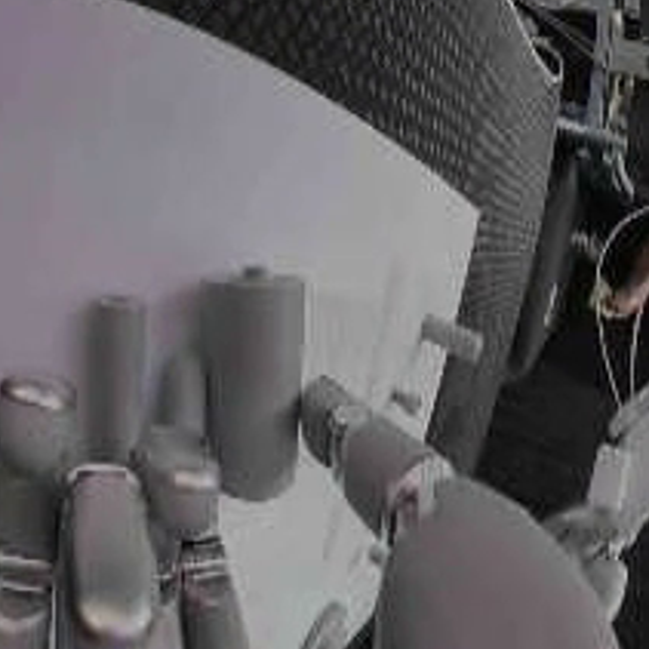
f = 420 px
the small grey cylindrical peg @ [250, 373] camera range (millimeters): 131
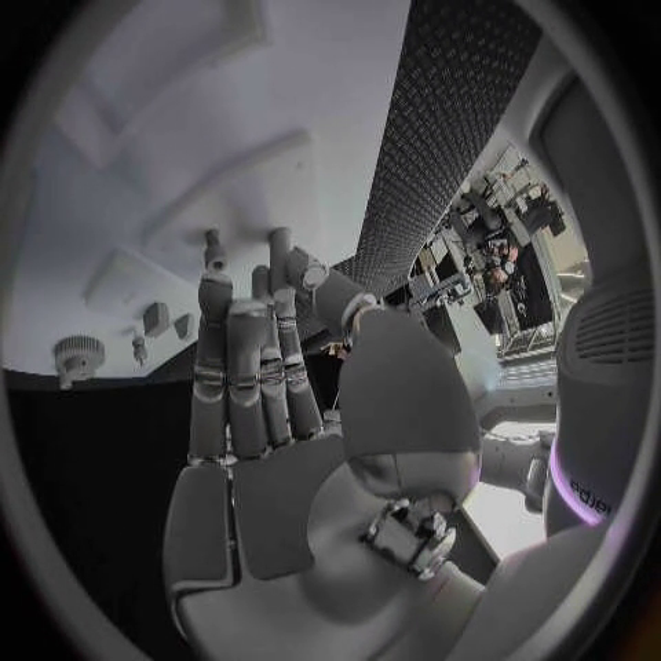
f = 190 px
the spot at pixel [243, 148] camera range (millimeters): 68
